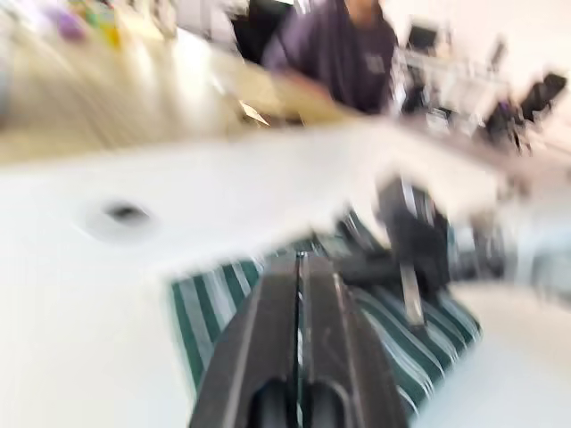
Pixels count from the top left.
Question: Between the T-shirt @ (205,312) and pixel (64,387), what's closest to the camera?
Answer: pixel (64,387)

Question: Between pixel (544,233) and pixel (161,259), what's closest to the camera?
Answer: pixel (544,233)

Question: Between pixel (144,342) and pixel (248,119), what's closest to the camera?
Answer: pixel (144,342)

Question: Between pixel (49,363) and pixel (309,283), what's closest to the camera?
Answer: pixel (309,283)

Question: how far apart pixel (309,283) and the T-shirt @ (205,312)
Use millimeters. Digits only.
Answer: 165

